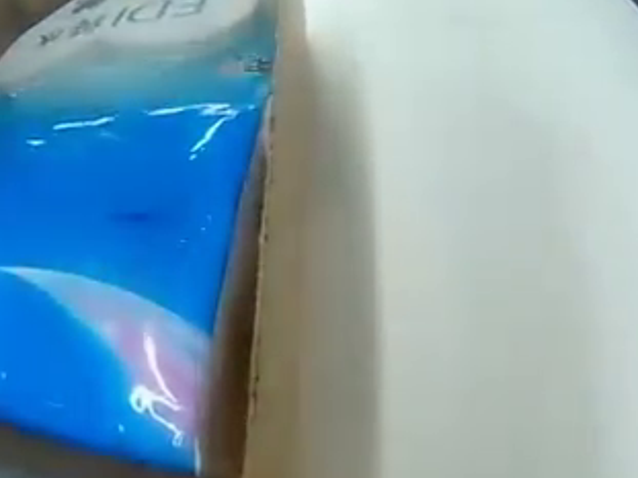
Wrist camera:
### Assess if the spot at pixel 532,99 is at a larger distance from the camera than the spot at pixel 179,212. Reply YES or NO.
YES

### Estimate depth: the spot at pixel 362,466.
110 millimetres

### the spot at pixel 216,101 further than 60 millimetres from cam
Reply YES or NO.
YES

### Find the depth of the spot at pixel 171,146.
104 millimetres

### How far does the spot at pixel 210,370 lie from the point of view of this shot?
78 millimetres

### Where along the depth axis is the spot at pixel 329,226, counting from the camera?
150 millimetres

